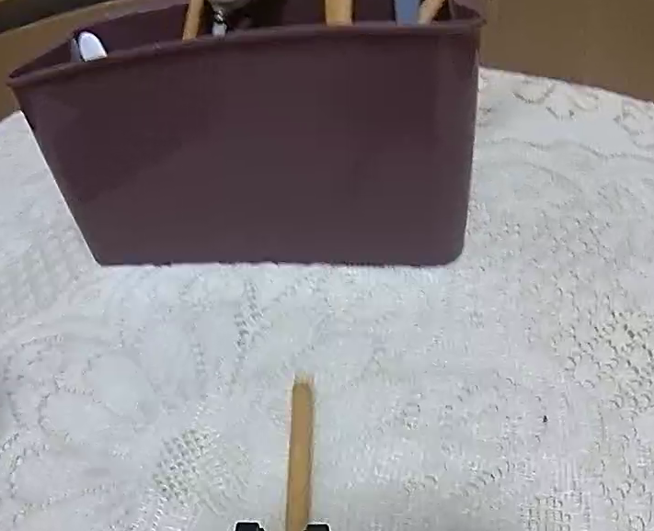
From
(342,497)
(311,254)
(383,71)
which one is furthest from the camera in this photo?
(311,254)

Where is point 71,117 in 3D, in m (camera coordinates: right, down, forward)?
(-0.100, -0.064, 0.207)

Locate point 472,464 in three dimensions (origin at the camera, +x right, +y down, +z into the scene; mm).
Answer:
(47, 61, 166)

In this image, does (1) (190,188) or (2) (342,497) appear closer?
(2) (342,497)

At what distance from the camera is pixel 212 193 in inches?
8.90

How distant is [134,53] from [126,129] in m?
0.034

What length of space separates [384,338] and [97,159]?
0.137 meters

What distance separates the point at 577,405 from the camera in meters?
0.178

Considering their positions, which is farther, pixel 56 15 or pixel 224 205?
pixel 56 15

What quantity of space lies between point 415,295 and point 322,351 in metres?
0.046

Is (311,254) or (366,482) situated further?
(311,254)

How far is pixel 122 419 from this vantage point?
19.2 cm

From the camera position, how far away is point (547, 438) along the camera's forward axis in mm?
170

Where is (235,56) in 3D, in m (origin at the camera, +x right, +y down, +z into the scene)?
(-0.030, -0.073, 0.184)

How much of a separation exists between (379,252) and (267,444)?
0.311 ft

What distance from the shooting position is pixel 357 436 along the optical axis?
0.178 metres

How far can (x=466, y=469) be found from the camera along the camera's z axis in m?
0.165

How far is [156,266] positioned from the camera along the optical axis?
10.10 inches

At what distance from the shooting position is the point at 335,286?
233mm

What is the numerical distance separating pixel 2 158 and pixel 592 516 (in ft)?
1.465

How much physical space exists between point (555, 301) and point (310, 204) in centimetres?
10.5

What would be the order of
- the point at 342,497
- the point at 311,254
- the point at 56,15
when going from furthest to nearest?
the point at 56,15, the point at 311,254, the point at 342,497

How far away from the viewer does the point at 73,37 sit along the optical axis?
0.242 metres
